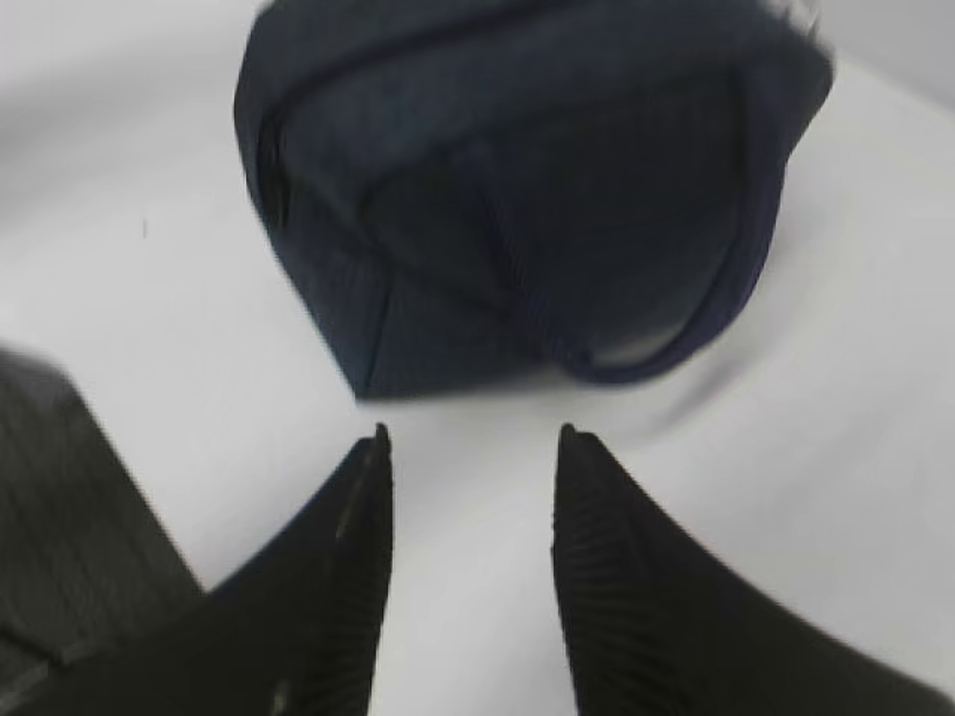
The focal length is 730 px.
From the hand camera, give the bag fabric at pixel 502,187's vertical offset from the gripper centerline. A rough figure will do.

Up 2cm.

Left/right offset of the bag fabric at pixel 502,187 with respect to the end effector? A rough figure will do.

Right 1cm.

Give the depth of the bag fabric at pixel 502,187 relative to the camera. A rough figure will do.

24cm.

